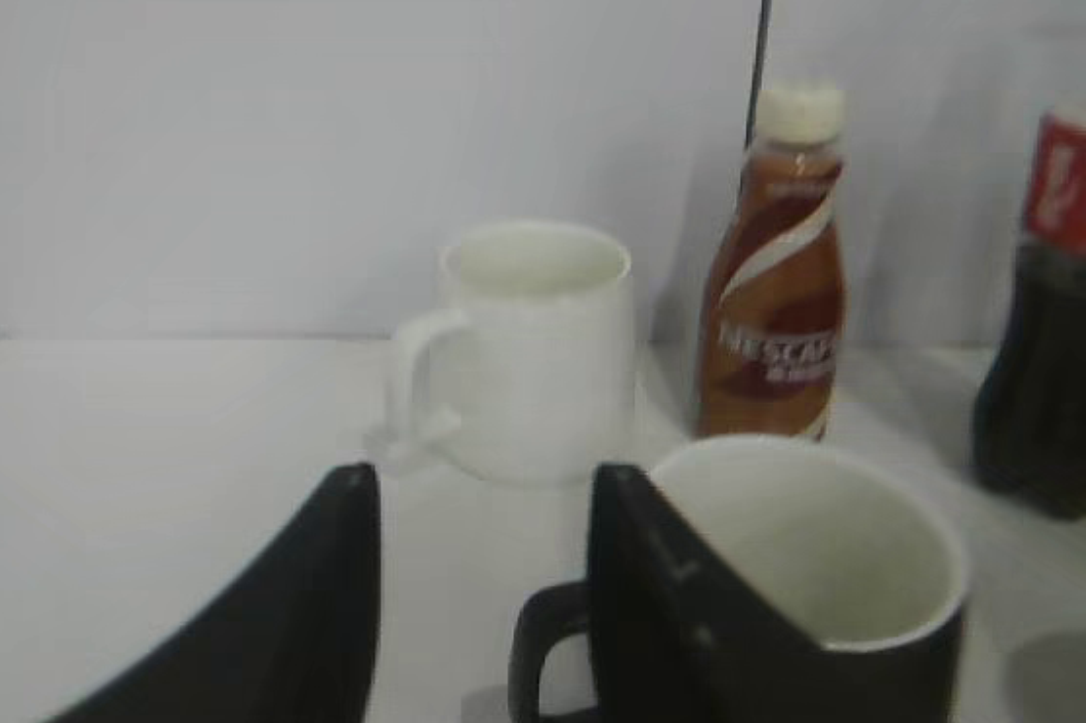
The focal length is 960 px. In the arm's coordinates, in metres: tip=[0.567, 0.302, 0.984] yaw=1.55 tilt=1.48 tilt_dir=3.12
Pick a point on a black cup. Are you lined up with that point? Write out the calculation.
Black cup: pixel (825, 622)
Where the gripper would land if lowered vertically: below the picture
Gap right in the picture ~ 0.099 m
Gap up in the picture ~ 0.104 m
Picture right, in the arm's axes = (cos(yaw), sin(yaw)) = (cos(1.55), sin(1.55)) = (0.021, 1.000)
Picture up, in the arm's axes = (-sin(yaw), cos(yaw)) = (-1.000, 0.021)
Move = gap right * picture right + gap up * picture up = 0.099 * (0.021, 1.000) + 0.104 * (-1.000, 0.021) = (-0.102, 0.101) m
Goal = tip + move = (0.567, 0.302) + (-0.102, 0.101) = (0.465, 0.403) m
Distance to move = sqrt((-0.102)**2 + 0.101**2) = 0.144 m
Lined up (within 0.02 m)? 0.144 >= 0.02, so no
